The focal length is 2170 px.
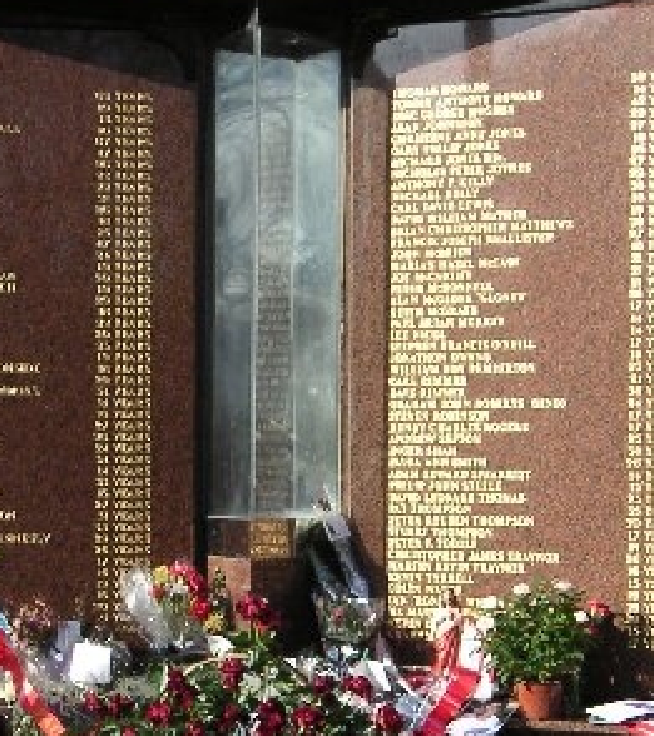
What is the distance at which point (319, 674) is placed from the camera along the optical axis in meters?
7.01

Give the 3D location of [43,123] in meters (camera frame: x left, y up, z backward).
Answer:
(1.12, 0.97, -8.61)

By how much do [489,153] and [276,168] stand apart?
0.88 m

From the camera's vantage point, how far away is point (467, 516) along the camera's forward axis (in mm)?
8431

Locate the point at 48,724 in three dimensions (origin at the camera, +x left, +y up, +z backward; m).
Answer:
(0.92, -1.18, -7.14)

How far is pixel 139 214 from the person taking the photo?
8.65 metres

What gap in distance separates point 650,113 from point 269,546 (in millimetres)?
2198

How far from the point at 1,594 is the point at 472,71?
2.75 metres

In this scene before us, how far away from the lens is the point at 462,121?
8449 mm

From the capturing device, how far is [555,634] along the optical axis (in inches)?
312

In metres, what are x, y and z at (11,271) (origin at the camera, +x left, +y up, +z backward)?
(1.25, 0.38, -8.55)

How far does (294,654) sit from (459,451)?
1020 millimetres

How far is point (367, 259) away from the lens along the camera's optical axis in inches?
338

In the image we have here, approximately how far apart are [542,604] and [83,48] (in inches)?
112

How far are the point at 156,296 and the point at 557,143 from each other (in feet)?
5.52

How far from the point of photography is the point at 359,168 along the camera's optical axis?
8.59m

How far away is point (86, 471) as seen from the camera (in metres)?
8.57

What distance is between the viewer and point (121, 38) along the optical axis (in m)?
8.70
